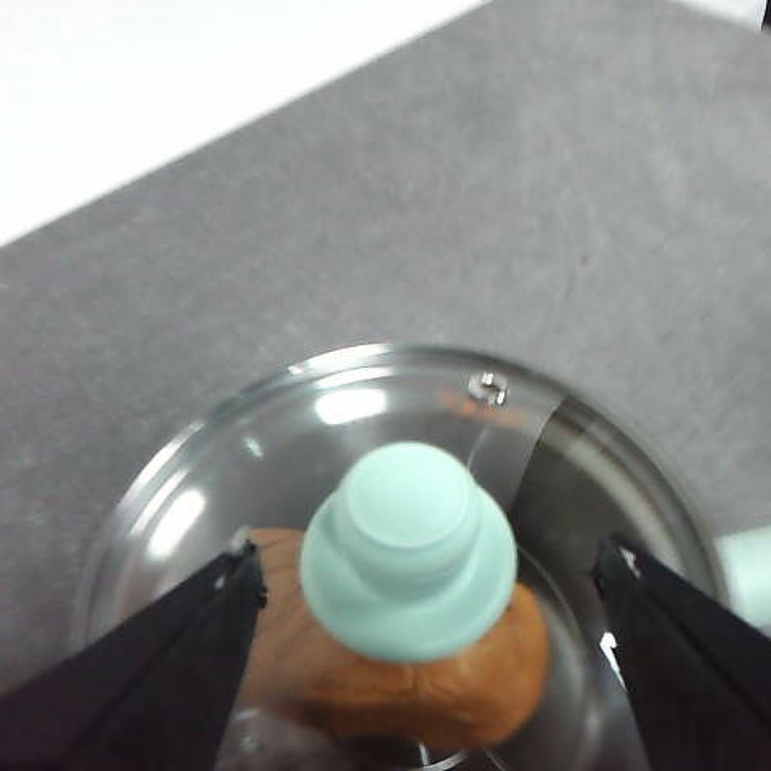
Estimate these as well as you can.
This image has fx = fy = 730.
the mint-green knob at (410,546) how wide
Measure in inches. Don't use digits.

Two inches

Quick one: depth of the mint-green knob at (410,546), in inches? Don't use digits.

Six inches

